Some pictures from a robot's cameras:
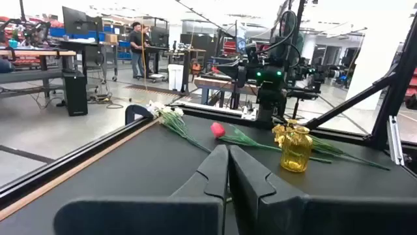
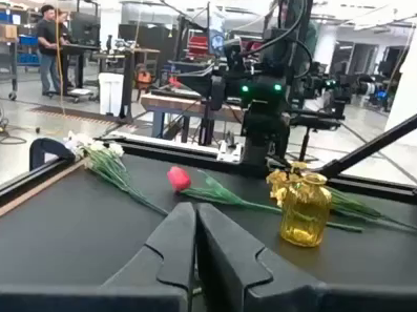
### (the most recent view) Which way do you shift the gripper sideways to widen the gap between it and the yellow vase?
left

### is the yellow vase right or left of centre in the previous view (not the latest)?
right

